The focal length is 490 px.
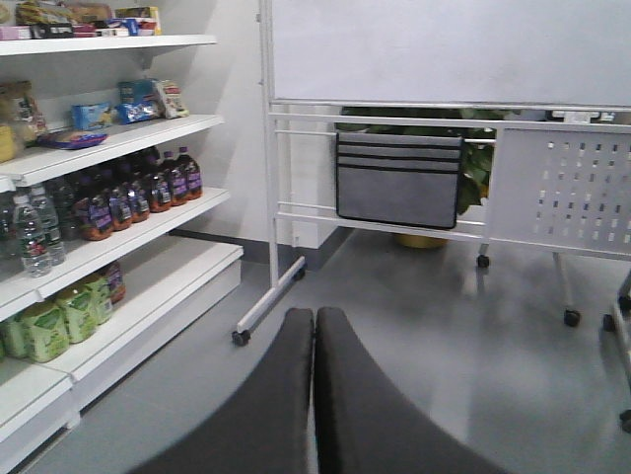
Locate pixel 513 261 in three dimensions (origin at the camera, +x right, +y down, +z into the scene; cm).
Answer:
(92.2, 18.2, 225.6)

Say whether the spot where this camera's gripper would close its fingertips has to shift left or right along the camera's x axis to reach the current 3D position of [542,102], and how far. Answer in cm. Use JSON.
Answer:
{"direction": "right", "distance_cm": 62.3}

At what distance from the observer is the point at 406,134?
1567 millimetres

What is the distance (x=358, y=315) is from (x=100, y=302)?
0.90 metres

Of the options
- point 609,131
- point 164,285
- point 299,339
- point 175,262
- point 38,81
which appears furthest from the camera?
point 175,262

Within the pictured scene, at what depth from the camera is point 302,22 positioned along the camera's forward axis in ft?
4.92

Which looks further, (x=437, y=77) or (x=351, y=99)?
(x=351, y=99)

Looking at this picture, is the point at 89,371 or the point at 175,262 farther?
the point at 175,262

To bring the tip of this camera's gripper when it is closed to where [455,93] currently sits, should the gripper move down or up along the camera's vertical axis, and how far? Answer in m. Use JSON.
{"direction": "up", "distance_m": 0.399}

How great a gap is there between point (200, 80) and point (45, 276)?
43.32 inches

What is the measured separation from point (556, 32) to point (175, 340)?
1.52m

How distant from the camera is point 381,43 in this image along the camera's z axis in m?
1.43

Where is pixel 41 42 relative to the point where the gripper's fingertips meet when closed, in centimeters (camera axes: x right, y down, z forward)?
(-66.3, -46.8, 107.8)

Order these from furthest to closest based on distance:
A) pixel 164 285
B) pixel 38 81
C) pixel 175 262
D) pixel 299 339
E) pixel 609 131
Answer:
pixel 175 262 → pixel 164 285 → pixel 38 81 → pixel 609 131 → pixel 299 339

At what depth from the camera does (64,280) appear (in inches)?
51.40

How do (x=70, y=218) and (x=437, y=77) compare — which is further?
(x=70, y=218)

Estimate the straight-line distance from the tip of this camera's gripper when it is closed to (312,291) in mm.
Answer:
1914

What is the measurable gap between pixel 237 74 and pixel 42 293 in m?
1.16

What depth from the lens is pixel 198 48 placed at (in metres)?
2.02

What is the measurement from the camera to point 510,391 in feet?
4.77

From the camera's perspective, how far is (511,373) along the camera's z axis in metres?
1.53

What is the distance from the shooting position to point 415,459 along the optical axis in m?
0.06

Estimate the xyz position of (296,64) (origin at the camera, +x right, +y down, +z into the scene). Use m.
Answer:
(-0.054, -0.500, 1.550)

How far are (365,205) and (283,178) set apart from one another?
519 millimetres

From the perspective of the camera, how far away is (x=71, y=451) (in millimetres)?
1281

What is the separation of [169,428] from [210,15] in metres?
1.52

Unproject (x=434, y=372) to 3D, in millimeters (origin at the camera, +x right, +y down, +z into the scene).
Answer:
(380, 475, 1537)
